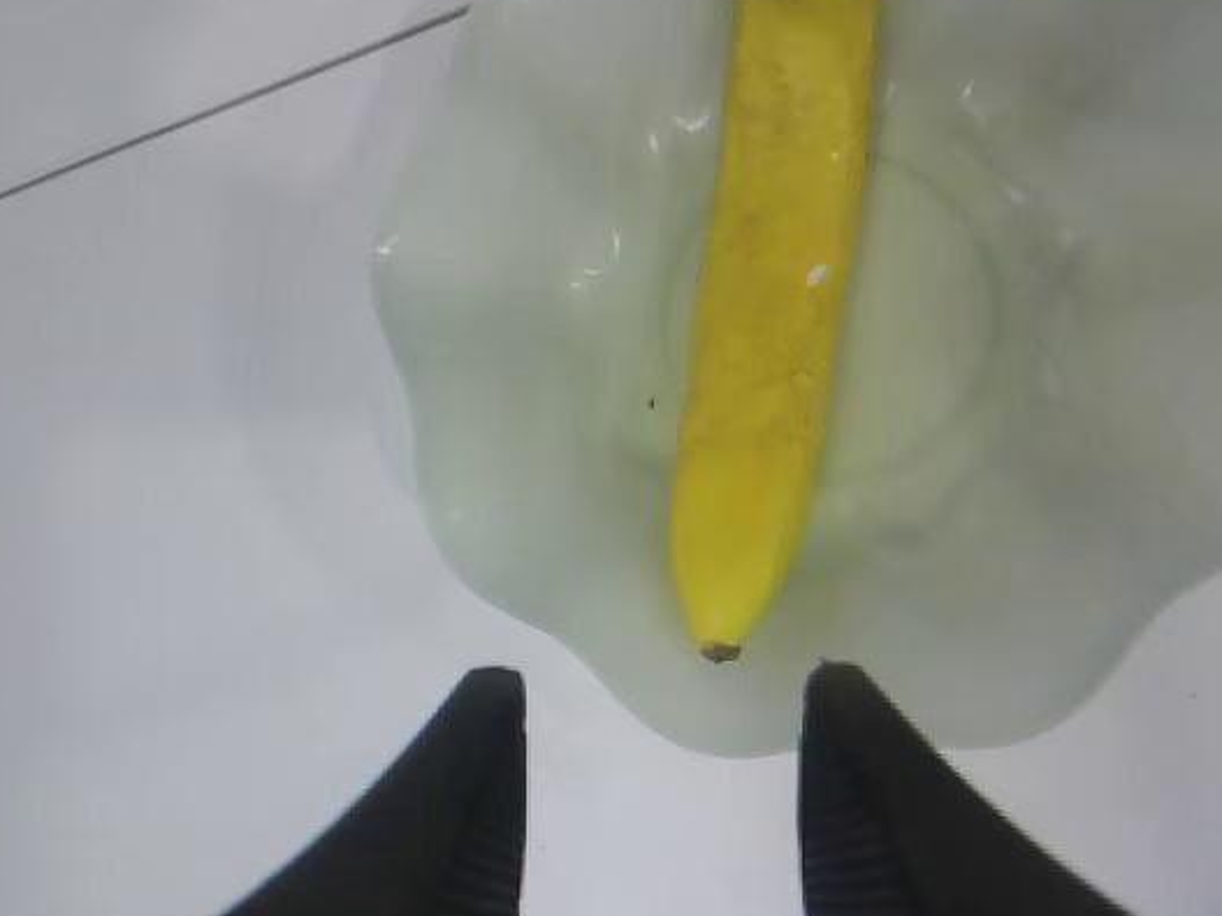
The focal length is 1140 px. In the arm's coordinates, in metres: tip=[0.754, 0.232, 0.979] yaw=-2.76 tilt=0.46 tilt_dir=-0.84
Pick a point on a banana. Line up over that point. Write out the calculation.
Banana: pixel (768, 279)
Spot straight below the gripper: (764, 618)
Gap right in the picture ~ 0.001 m
Gap up in the picture ~ 0.084 m
Picture right, in the arm's axes = (cos(yaw), sin(yaw)) = (cos(-2.76), sin(-2.76)) = (-0.928, -0.372)
Picture up, in the arm's axes = (-sin(yaw), cos(yaw)) = (0.372, -0.928)
Move = gap right * picture right + gap up * picture up = 0.001 * (-0.928, -0.372) + 0.084 * (0.372, -0.928) = (0.030, -0.078) m
Target = tip + move = (0.754, 0.232) + (0.030, -0.078) = (0.784, 0.154) m
Distance to move = sqrt(0.030**2 + (-0.078)**2) = 0.084 m
Lined up to begin with (within 0.02 m)? 0.084 >= 0.02, so no
